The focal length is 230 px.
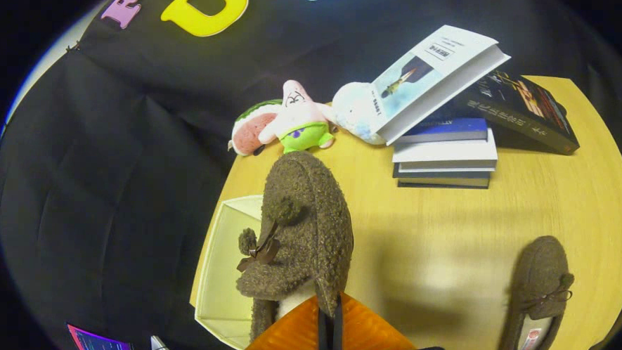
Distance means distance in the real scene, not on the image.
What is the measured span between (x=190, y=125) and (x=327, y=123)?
0.866 m

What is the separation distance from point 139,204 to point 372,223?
1015mm

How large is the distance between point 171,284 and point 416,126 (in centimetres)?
118.3

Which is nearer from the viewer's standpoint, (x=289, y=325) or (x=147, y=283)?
(x=289, y=325)

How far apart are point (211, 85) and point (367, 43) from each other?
62.4 cm

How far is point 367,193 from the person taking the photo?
0.438 m

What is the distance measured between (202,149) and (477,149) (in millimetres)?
1207

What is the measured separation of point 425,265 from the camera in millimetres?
293

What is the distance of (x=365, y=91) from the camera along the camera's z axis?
0.439m

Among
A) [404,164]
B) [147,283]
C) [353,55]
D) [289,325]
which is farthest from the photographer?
[147,283]

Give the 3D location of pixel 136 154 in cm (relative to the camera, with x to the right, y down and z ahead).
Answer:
(-84.0, -15.1, 87.7)

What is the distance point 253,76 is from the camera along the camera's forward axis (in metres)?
0.762

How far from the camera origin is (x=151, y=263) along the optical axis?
80.0cm

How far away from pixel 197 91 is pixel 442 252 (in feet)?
3.505

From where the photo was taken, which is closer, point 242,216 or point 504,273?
point 504,273

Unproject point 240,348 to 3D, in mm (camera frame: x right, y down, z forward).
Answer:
(-102, 252, 207)

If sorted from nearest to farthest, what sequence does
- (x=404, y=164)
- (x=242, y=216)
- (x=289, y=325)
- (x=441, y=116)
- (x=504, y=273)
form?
(x=289, y=325) < (x=504, y=273) < (x=441, y=116) < (x=404, y=164) < (x=242, y=216)

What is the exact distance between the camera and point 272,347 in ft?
0.230

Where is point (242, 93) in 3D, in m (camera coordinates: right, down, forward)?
(-0.274, -0.378, 0.846)

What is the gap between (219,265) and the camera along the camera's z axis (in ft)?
1.207

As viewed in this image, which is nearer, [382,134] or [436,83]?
[436,83]

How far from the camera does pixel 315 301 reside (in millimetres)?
114

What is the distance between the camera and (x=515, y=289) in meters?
0.181
